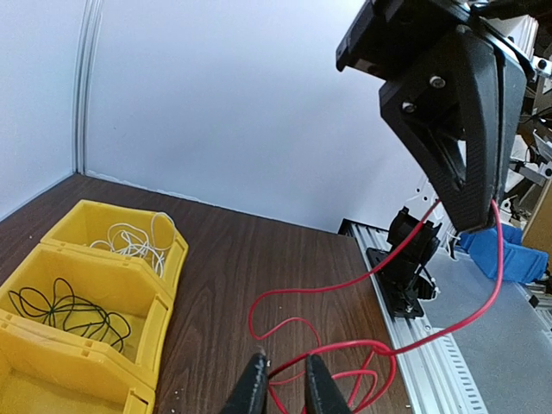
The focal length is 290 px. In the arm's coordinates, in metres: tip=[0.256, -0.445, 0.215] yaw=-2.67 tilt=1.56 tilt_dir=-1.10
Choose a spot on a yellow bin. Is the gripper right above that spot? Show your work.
Yellow bin: pixel (117, 286)
Going straight down, the gripper lands: below the picture
Error right in the picture ≈ -0.166 m
Error up in the picture ≈ 0.163 m
Picture right, in the arm's axes = (cos(yaw), sin(yaw)) = (cos(-2.67), sin(-2.67)) = (-0.891, -0.454)
Picture up, in the arm's axes = (-sin(yaw), cos(yaw)) = (0.454, -0.891)
Move = error right × picture right + error up × picture up = -0.166 × (-0.891, -0.454) + 0.163 × (0.454, -0.891) = (0.222, -0.070) m
New position = tip + move = (0.256, -0.445) + (0.222, -0.070) = (0.478, -0.515) m
Length of the move = √(0.222² + (-0.070)²) = 0.233 m
Lined up (within 0.02 m)? 0.233 ≥ 0.02, so no
